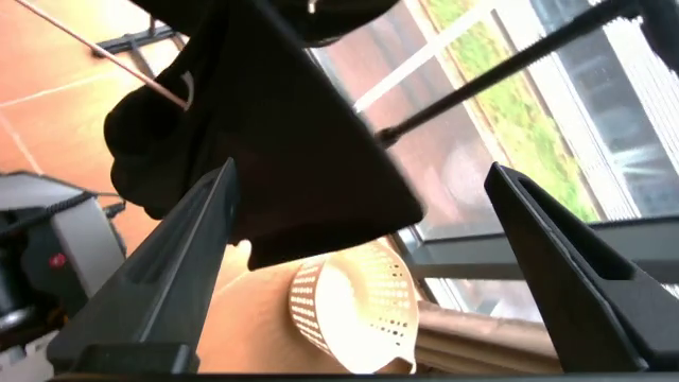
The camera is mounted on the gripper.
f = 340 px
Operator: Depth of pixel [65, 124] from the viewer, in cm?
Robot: 103.4 cm
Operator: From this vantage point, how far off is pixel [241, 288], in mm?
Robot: 1203 mm
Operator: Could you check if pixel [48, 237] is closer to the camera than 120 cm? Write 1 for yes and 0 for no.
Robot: 1
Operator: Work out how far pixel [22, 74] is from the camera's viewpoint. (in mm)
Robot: 1007 mm
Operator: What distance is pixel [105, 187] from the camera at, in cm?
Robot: 104.5 cm
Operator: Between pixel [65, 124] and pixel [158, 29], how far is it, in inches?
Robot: 18.2 in
